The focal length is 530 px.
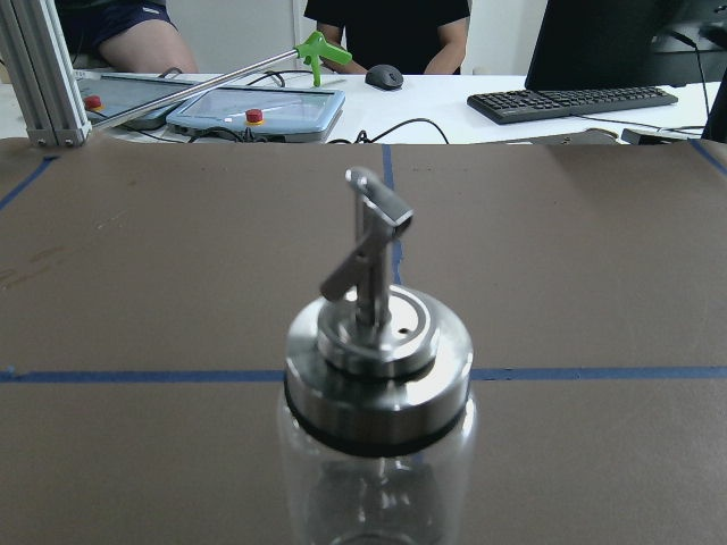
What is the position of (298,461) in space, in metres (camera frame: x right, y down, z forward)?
(-0.021, 0.059, 0.162)

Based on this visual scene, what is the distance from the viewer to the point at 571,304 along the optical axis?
16.53 inches

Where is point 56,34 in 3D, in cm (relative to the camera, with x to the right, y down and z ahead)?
(-33.9, -26.0, 57.5)

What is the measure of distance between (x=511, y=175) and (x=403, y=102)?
57.1cm

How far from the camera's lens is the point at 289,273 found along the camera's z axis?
45.0cm

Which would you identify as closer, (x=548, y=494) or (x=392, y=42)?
(x=548, y=494)

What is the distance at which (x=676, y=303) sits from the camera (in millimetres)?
423

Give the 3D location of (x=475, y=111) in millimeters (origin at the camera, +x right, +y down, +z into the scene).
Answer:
(228, -328, 1082)

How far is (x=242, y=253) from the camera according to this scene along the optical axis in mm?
473

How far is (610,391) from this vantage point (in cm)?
34.7

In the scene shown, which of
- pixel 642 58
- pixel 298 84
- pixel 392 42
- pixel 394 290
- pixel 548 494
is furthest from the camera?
pixel 392 42

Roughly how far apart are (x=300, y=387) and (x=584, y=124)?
104.7cm

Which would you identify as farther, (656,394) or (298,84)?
(298,84)

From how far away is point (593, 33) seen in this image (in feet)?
2.34

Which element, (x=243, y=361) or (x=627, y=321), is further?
(x=627, y=321)

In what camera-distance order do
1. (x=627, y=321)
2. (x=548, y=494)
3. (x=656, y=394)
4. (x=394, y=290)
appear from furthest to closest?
(x=627, y=321)
(x=656, y=394)
(x=548, y=494)
(x=394, y=290)

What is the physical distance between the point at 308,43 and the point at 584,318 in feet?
3.08

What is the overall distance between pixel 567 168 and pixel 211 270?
1.421 ft

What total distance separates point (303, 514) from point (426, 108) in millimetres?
1027

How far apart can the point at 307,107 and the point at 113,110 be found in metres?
0.36

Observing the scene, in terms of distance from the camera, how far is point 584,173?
0.62 metres

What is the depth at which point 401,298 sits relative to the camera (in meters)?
0.16

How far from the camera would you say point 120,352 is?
1.211 ft
